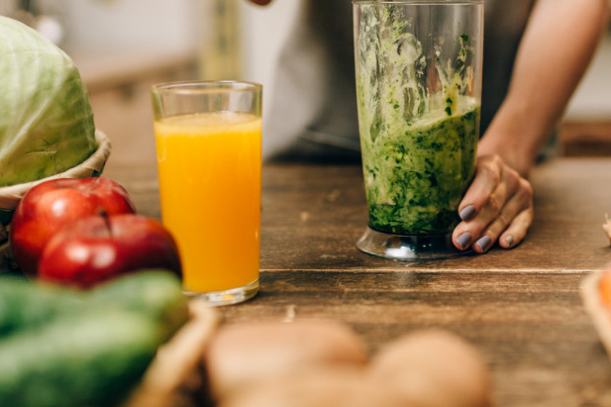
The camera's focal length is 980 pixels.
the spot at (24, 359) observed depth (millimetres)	456
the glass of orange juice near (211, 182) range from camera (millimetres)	684
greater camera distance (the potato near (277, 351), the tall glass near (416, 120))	tall glass
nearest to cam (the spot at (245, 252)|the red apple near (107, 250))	red apple near (107, 250)
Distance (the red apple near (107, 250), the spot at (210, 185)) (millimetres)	114
